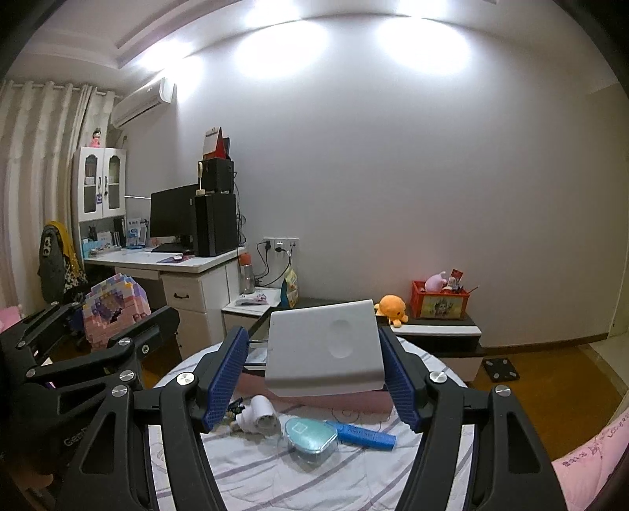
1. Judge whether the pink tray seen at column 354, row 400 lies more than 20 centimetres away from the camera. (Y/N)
Y.
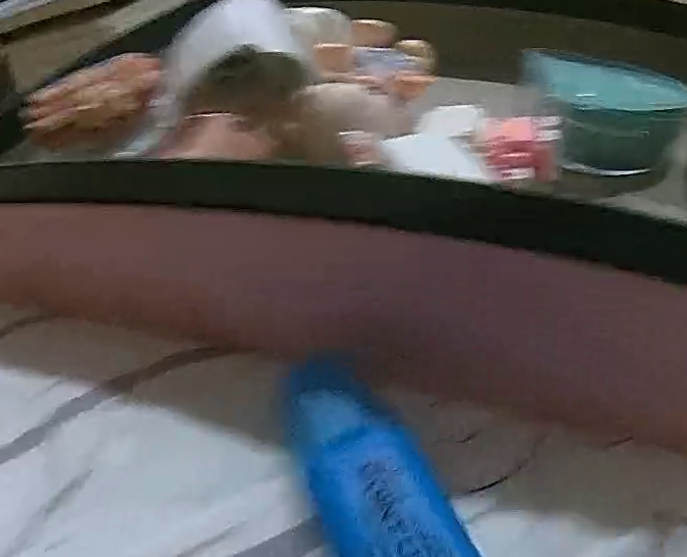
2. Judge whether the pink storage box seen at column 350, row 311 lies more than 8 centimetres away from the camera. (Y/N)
Y.
